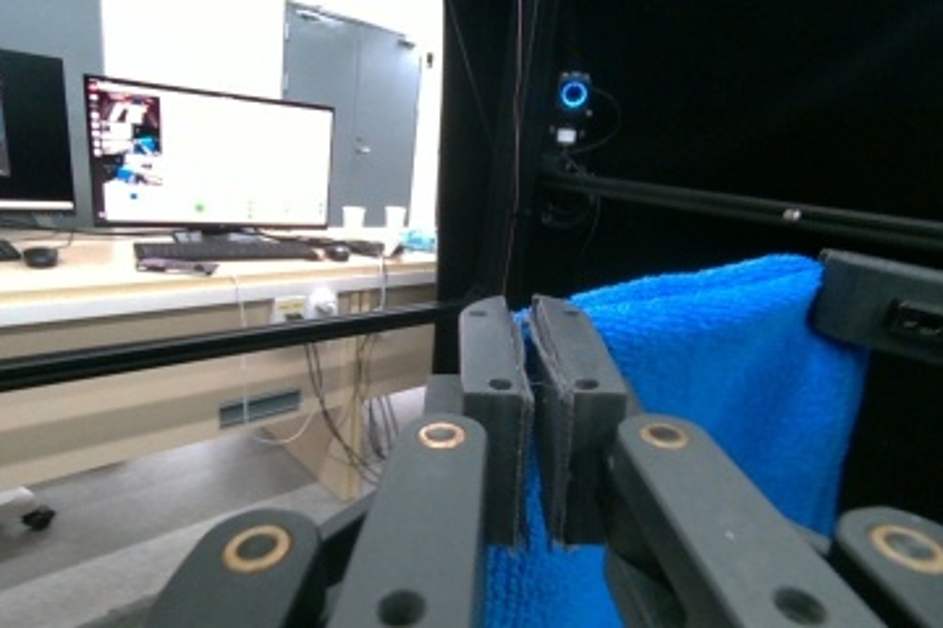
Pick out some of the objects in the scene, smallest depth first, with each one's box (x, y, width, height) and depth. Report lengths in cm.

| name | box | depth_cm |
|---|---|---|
| black computer mouse | [21, 246, 39, 24] | 117.5 |
| black keyboard | [134, 241, 186, 21] | 146.5 |
| black computer monitor | [84, 76, 249, 157] | 147.8 |
| white paper cup | [343, 207, 24, 23] | 203.6 |
| white paper cup | [385, 207, 21, 23] | 213.8 |

